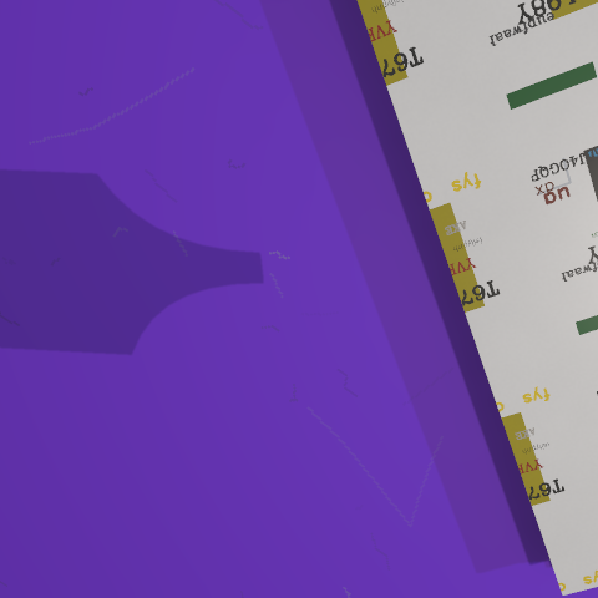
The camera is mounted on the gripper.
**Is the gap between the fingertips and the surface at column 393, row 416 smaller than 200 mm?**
yes

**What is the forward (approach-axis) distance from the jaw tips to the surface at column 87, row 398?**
99 mm

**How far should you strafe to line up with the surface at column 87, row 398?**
left by 63 mm

